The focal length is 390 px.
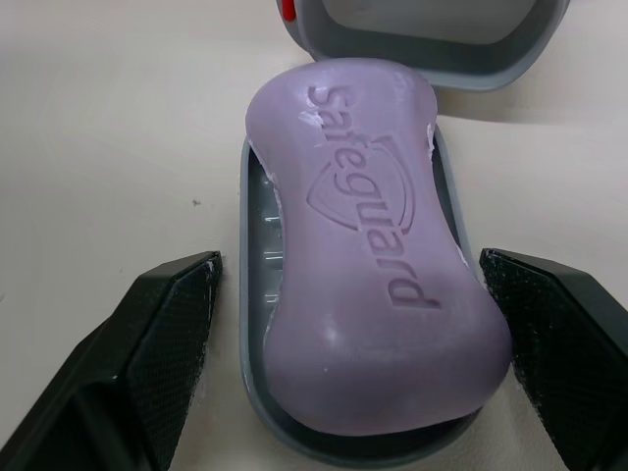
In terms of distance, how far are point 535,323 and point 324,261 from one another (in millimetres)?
45

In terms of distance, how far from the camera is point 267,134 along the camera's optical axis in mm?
94

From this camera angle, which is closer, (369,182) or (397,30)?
(369,182)

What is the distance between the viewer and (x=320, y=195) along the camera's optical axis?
8.0cm

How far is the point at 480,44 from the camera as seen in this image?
0.113 m

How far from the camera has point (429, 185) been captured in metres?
0.086

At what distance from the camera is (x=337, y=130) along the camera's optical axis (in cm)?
9.0

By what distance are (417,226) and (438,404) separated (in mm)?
34

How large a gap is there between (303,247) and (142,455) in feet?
0.149

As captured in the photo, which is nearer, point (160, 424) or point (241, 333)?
point (160, 424)

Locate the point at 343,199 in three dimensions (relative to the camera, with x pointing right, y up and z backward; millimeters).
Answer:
(6, 8, -80)

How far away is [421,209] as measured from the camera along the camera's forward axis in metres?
0.081

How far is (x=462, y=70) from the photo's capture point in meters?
0.112

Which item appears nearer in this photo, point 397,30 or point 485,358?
point 485,358

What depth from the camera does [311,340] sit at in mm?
69

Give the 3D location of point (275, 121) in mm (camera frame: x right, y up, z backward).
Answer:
(-10, 29, -94)

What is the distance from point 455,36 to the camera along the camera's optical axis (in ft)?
0.370

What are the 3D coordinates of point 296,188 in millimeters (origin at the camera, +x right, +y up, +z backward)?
(-4, 11, -84)

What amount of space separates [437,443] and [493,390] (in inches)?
0.70

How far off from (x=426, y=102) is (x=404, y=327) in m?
0.061
